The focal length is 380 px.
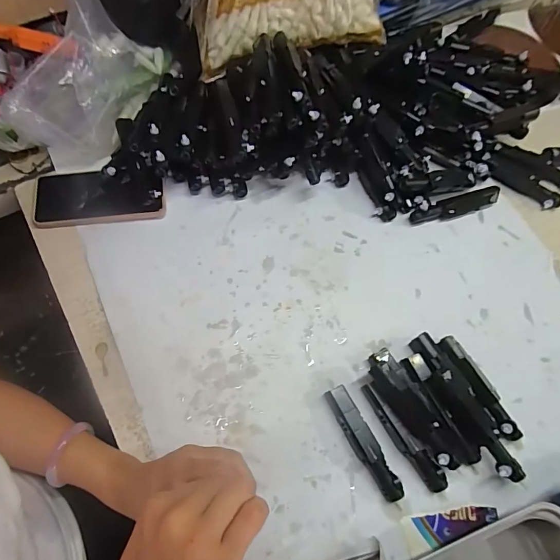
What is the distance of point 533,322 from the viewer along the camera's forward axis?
1.588 ft

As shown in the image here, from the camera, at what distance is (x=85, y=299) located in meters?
0.424

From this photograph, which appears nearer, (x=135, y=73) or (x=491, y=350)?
(x=491, y=350)

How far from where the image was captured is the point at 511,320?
48.3 cm

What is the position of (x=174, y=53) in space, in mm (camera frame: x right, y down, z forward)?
(-150, -307, 541)

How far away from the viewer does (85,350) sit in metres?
0.400

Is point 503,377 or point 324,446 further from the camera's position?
point 503,377

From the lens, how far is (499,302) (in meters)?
0.492

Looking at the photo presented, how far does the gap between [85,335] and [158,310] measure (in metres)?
0.088

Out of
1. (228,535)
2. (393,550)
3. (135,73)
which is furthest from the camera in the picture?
(135,73)

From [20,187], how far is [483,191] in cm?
60.8

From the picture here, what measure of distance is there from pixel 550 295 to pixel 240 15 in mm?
503

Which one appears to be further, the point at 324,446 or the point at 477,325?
the point at 477,325

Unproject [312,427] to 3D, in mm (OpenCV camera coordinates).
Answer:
(33, 161, 399)

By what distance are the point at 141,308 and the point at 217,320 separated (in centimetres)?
9.1

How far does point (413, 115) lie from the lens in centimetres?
53.9

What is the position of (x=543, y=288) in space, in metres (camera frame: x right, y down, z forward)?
(0.318, 0.015, 0.508)

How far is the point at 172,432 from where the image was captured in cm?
37.2

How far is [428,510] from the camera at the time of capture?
1.200 ft

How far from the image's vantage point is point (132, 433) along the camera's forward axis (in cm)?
36.6

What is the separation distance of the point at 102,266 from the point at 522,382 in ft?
1.655

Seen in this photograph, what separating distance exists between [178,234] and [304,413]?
0.271 meters

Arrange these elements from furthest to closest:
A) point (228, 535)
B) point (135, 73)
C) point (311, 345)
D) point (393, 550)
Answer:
point (135, 73) → point (311, 345) → point (393, 550) → point (228, 535)
